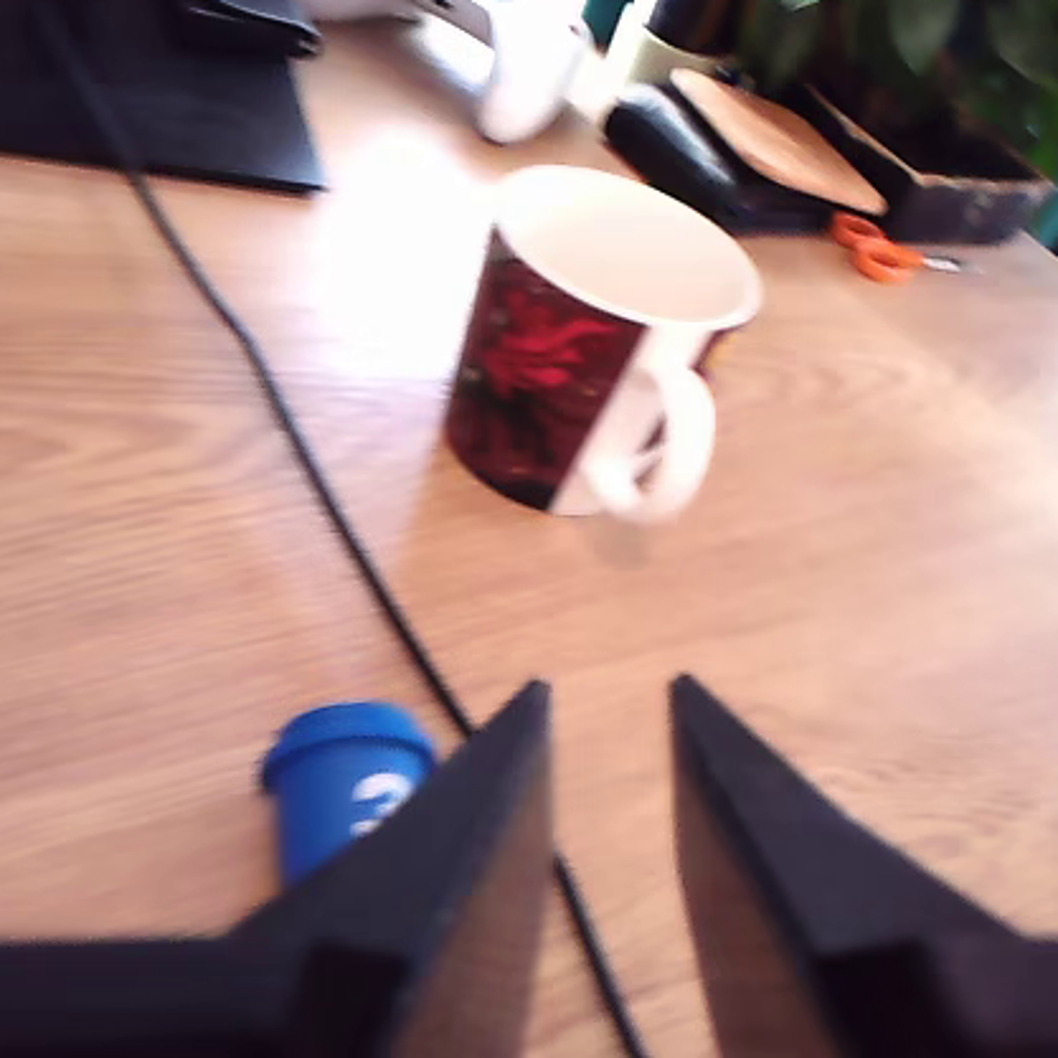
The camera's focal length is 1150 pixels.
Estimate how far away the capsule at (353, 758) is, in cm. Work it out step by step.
Physical size ≈ 3.2 cm
Endpoints: (277, 812), (412, 718)
Apparent size = sqrt((412 - 277)^2 + (812 - 718)^2) = 165 px
Depth = focal length * physical size / apparent size = 1150 * 3.2 / 165 = 22.3 cm
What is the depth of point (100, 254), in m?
0.382
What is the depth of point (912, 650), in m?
0.369
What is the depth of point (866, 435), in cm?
46.3
